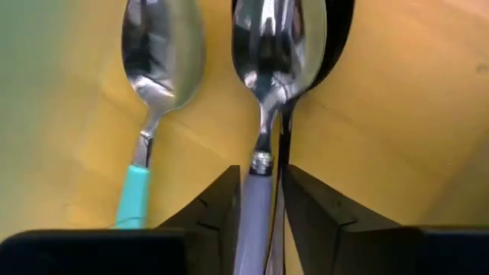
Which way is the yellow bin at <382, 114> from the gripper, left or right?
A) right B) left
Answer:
A
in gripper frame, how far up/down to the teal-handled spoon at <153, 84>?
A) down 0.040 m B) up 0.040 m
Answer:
B
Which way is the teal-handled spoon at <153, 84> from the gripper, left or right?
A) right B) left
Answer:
B
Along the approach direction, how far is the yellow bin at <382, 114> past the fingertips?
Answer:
0.007 m
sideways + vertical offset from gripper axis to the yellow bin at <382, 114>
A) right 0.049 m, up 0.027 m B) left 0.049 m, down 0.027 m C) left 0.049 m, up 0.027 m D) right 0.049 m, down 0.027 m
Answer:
A
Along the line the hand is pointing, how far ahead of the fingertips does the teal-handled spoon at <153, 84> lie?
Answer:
0.010 m
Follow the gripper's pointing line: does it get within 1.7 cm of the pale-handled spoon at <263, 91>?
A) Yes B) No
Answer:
B
